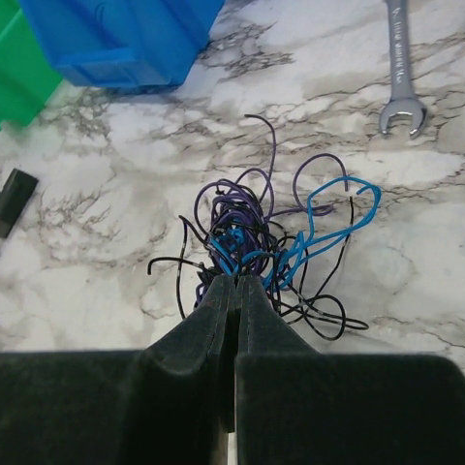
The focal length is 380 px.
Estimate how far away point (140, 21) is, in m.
0.305
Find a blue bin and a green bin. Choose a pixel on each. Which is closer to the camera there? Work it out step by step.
Blue bin: at (129, 53), depth ~ 32.4 cm
Green bin: at (6, 77), depth ~ 44.2 cm
Compare the depths: 32.4 < 44.2
Closer: blue bin
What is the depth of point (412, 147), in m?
0.234
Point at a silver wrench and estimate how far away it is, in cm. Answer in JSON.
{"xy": [404, 104], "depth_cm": 24.4}
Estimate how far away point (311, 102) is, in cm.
28.5
